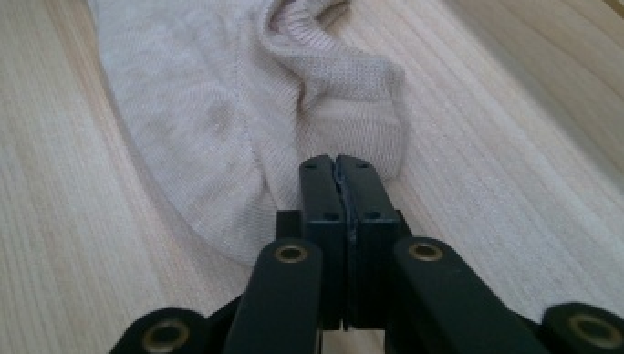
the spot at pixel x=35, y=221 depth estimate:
12 centimeters.
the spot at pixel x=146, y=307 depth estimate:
11 centimeters.
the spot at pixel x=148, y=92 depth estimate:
12 centimeters.
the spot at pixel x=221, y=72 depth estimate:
12 centimeters.
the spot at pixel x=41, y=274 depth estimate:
11 centimeters.
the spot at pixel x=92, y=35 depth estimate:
14 centimeters.
